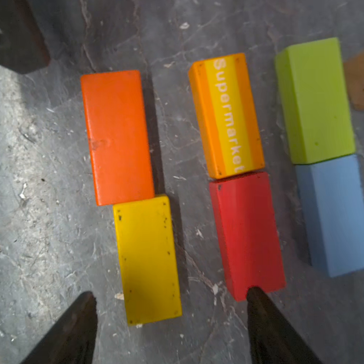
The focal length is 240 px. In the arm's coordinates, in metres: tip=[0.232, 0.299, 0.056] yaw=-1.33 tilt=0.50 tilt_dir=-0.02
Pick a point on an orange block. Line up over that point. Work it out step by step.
Orange block: pixel (117, 137)
Going straight down, the gripper lands at: (163, 282)
Offset right in the image ≈ -0.023 m
Offset up in the image ≈ 0.069 m
Image right, in the arm's axes = (cos(yaw), sin(yaw)) = (cos(-1.33), sin(-1.33)) = (0.238, -0.971)
Image up, in the arm's axes = (-sin(yaw), cos(yaw)) = (0.971, 0.238)
Move = offset right · image right + offset up · image up = -0.023 · (0.238, -0.971) + 0.069 · (0.971, 0.238) = (0.062, 0.039) m
New position = tip + move = (0.232, 0.299) + (0.062, 0.039) = (0.294, 0.338) m
Length of the move = √(0.062² + 0.039²) = 0.073 m
Lined up before the move (within 0.02 m)? 0.073 ≥ 0.02, so no
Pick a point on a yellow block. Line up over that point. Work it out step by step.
Yellow block: pixel (146, 261)
Going straight down, the gripper lands at: (163, 282)
Offset right in the image ≈ -0.009 m
Offset up in the image ≈ 0.010 m
Image right, in the arm's axes = (cos(yaw), sin(yaw)) = (cos(-1.33), sin(-1.33)) = (0.238, -0.971)
Image up, in the arm's axes = (-sin(yaw), cos(yaw)) = (0.971, 0.238)
Move = offset right · image right + offset up · image up = -0.009 · (0.238, -0.971) + 0.010 · (0.971, 0.238) = (0.008, 0.011) m
New position = tip + move = (0.232, 0.299) + (0.008, 0.011) = (0.240, 0.310) m
Length of the move = √(0.008² + 0.011²) = 0.014 m
Lined up before the move (within 0.02 m)? 0.014 < 0.02, so yes
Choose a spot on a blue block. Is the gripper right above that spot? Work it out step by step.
Blue block: pixel (334, 216)
Going straight down, the gripper lands at: (163, 282)
Offset right in the image ≈ 0.094 m
Offset up in the image ≈ 0.031 m
Image right, in the arm's axes = (cos(yaw), sin(yaw)) = (cos(-1.33), sin(-1.33)) = (0.238, -0.971)
Image up, in the arm's axes = (-sin(yaw), cos(yaw)) = (0.971, 0.238)
Move = offset right · image right + offset up · image up = 0.094 · (0.238, -0.971) + 0.031 · (0.971, 0.238) = (0.052, -0.084) m
New position = tip + move = (0.232, 0.299) + (0.052, -0.084) = (0.284, 0.215) m
Length of the move = √(0.052² + (-0.084)²) = 0.099 m
Lined up (within 0.02 m)? 0.099 ≥ 0.02, so no
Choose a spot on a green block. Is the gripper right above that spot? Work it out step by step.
Green block: pixel (314, 100)
Going straight down, the gripper lands at: (163, 282)
Offset right in the image ≈ 0.081 m
Offset up in the image ≈ 0.089 m
Image right, in the arm's axes = (cos(yaw), sin(yaw)) = (cos(-1.33), sin(-1.33)) = (0.238, -0.971)
Image up, in the arm's axes = (-sin(yaw), cos(yaw)) = (0.971, 0.238)
Move = offset right · image right + offset up · image up = 0.081 · (0.238, -0.971) + 0.089 · (0.971, 0.238) = (0.106, -0.057) m
New position = tip + move = (0.232, 0.299) + (0.106, -0.057) = (0.338, 0.242) m
Length of the move = √(0.106² + (-0.057)²) = 0.120 m
Lined up (within 0.02 m)? 0.120 ≥ 0.02, so no
